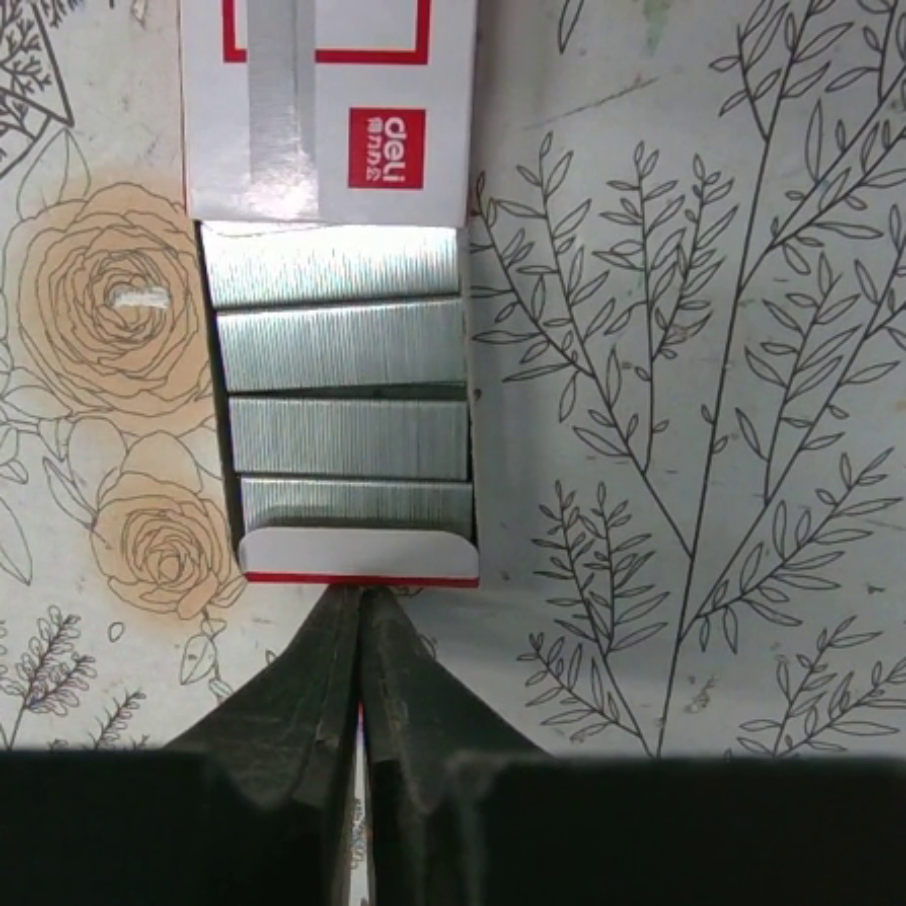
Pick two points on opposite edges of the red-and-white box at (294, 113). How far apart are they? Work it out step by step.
Physical span ≈ 3.8 cm
Edge pixels: (185, 113), (471, 113)
Apparent span = 471 − 185 = 286 px
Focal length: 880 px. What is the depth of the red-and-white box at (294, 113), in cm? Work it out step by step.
Depth = focal length × physical span / apparent span = 880 × 3.8 / 286 = 11.7 cm
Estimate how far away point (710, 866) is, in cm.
3.1
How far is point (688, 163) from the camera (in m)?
0.120
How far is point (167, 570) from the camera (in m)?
0.156
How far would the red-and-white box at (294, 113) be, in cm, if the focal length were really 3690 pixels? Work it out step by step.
Depth = focal length × physical span / apparent span = 3690 × 3.8 / 286 = 49.0 cm
